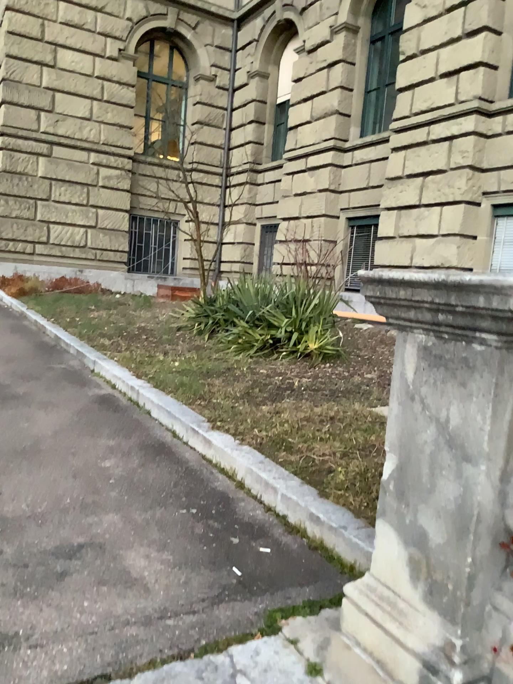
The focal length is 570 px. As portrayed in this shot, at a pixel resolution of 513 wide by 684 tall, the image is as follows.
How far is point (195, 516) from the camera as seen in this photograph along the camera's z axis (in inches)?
93.9

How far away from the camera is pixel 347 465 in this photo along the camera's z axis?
2658 mm

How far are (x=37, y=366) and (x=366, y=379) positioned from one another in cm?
282

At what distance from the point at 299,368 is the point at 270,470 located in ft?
7.40

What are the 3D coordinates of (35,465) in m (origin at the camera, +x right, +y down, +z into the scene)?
(-1.09, 0.65, 2.80)

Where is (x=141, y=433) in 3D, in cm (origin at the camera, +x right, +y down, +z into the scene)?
(-70, 60, 345)

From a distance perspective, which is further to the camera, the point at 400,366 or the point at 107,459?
the point at 107,459

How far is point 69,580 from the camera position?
1.82 metres

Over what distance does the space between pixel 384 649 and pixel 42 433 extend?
7.96 ft

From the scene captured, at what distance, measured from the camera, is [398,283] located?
57.7 inches

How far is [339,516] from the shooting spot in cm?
225

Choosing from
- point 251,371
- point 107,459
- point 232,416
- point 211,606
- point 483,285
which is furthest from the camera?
point 251,371

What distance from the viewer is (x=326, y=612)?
1.77 m

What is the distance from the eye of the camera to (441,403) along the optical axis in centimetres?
141

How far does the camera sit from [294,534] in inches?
94.3

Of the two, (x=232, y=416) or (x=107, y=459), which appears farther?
(x=232, y=416)

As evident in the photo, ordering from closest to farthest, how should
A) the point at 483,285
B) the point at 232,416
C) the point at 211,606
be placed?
the point at 483,285 → the point at 211,606 → the point at 232,416

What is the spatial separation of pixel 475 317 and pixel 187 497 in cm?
171

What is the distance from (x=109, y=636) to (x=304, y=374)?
10.5ft

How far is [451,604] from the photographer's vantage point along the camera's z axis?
139 cm

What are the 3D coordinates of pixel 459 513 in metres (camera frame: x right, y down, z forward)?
(0.49, 0.43, 1.35)

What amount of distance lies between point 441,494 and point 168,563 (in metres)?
1.04
